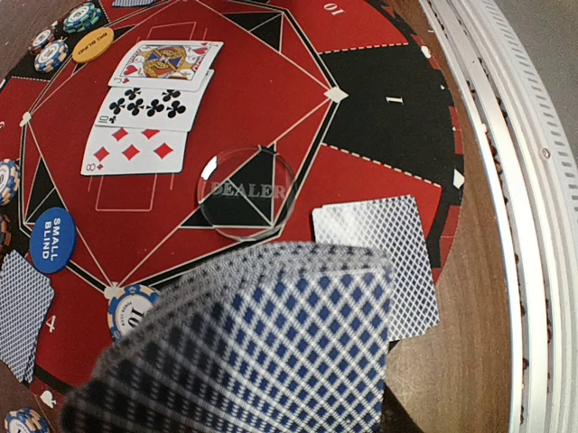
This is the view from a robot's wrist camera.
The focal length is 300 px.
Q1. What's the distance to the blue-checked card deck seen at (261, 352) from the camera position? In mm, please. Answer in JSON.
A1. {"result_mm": 47}

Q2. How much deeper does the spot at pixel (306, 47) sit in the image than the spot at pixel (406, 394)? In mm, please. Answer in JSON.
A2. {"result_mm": 60}

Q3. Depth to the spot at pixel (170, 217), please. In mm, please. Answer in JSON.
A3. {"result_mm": 180}

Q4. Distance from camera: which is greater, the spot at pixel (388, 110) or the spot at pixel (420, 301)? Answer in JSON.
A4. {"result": "spot at pixel (388, 110)"}

